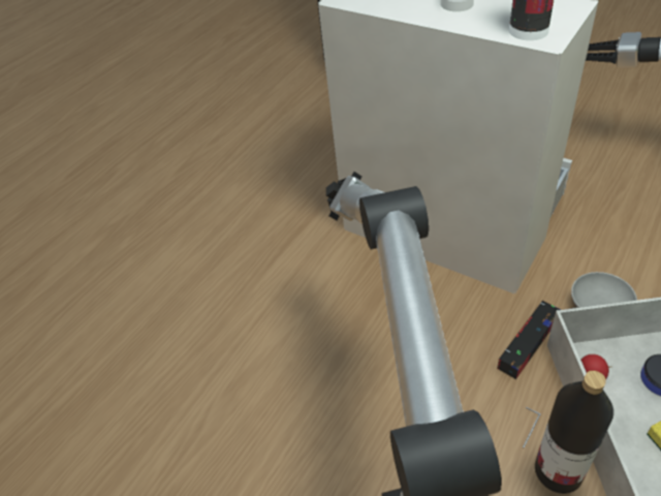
From this vantage point, how far off is the box at (527, 340)?
=> 1.26 m
From this vantage point, how far off is the bowl at (600, 289)?
=> 1.37 m
From this vantage point, how far off is the spot at (480, 376)?
=> 1.26 m
From this vantage point, how far off is the spot at (636, 113)?
=> 1.83 m
From this vantage point, how far off is the spot at (634, 434)?
=> 1.14 m
From this vantage point, how far off is the spot at (603, 446)?
=> 1.05 m
What distance is the spot at (422, 460) from the camera at?
=> 0.59 m
